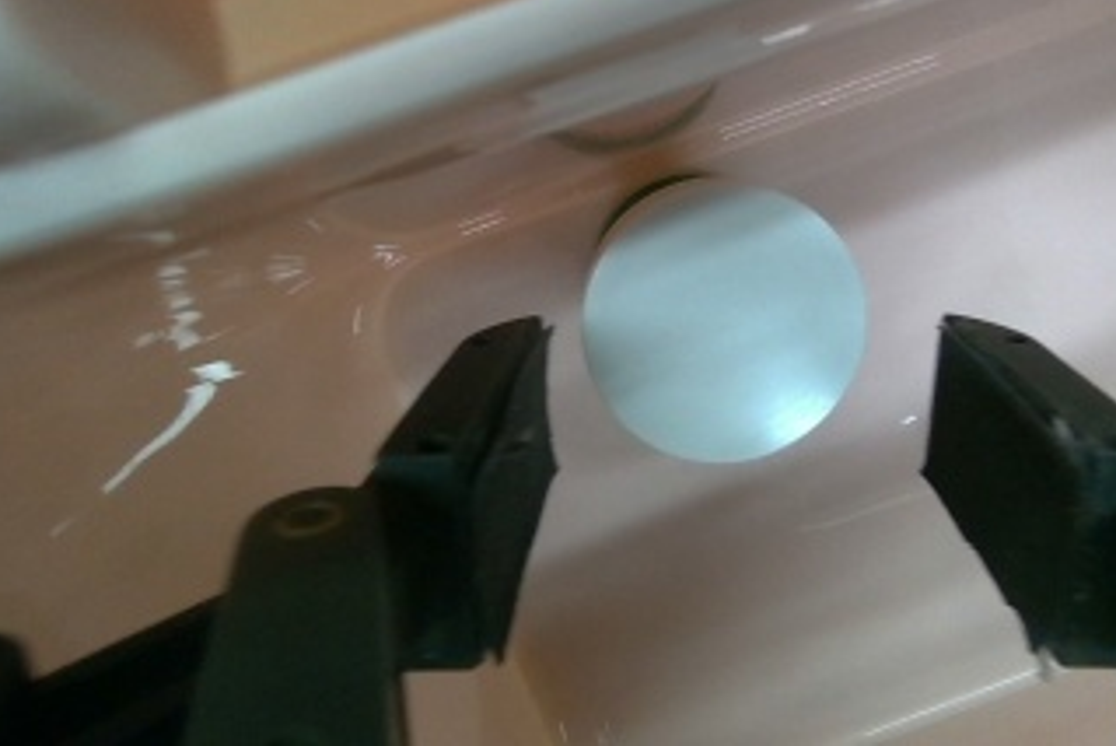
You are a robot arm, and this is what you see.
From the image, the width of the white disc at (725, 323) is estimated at 4 centimeters.
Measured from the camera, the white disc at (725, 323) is 11 centimeters away.
